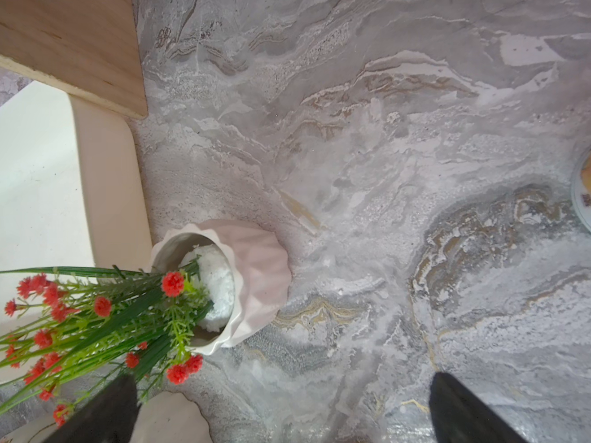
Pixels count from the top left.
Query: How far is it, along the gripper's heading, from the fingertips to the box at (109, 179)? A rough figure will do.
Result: Estimated 0.21 meters.
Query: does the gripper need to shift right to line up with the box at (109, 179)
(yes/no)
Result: No
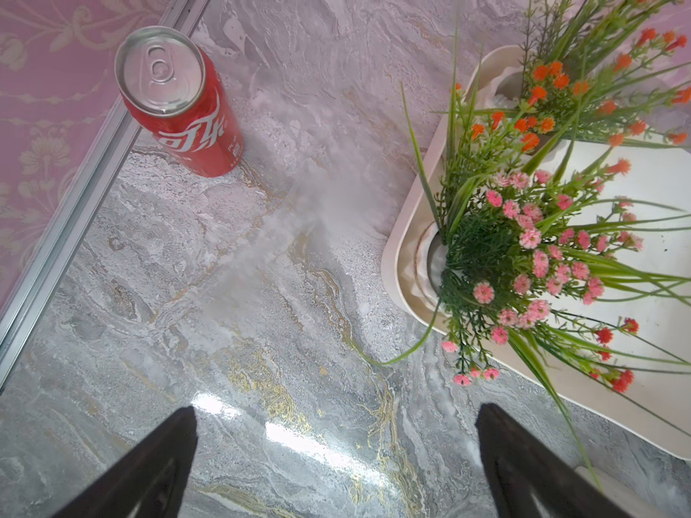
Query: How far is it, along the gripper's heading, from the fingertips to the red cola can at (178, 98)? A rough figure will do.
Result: Estimated 0.15 meters.
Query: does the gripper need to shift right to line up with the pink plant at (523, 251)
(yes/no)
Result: Yes
